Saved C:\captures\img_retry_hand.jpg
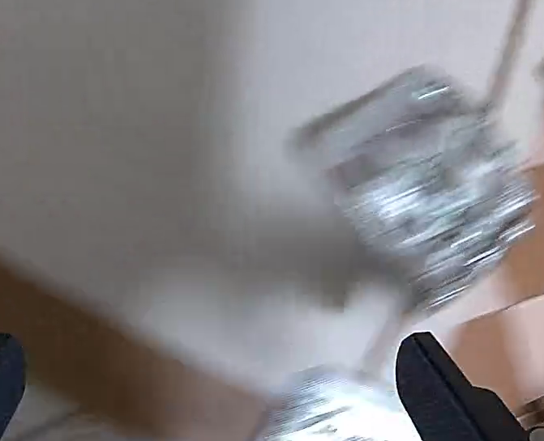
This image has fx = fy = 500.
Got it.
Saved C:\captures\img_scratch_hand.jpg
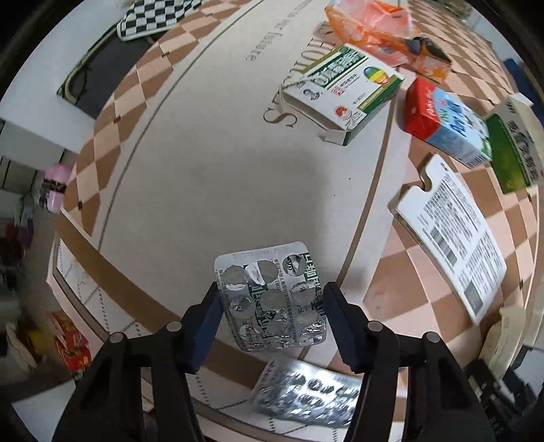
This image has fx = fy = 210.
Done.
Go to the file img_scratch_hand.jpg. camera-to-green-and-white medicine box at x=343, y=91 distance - 0.131 metres.
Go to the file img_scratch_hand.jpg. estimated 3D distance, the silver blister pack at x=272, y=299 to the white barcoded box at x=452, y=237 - 0.140 metres.
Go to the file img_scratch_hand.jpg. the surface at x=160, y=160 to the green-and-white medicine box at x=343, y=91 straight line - 0.161 metres.
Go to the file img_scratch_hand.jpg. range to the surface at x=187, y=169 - 0.149 metres.
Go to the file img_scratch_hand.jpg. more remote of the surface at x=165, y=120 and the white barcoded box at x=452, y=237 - The surface at x=165, y=120.
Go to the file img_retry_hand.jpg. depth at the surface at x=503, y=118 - 0.148 metres.
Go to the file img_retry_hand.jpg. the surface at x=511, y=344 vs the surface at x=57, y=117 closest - The surface at x=57, y=117.
